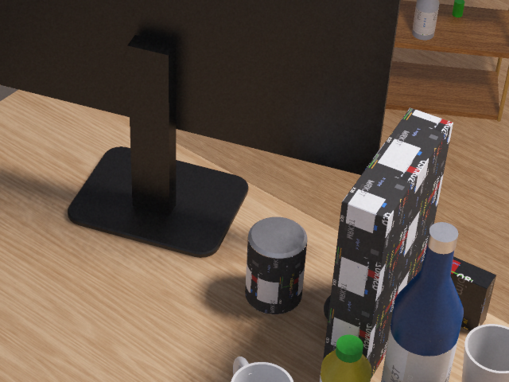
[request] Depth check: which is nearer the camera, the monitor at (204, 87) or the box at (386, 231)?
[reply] the box
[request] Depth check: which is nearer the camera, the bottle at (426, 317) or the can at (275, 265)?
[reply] the bottle
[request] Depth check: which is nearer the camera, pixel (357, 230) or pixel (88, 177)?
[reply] pixel (357, 230)
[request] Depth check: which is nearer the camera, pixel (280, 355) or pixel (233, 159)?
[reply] pixel (280, 355)
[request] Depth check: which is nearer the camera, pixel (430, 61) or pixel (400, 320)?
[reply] pixel (400, 320)
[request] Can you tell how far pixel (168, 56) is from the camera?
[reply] approx. 5.0 ft
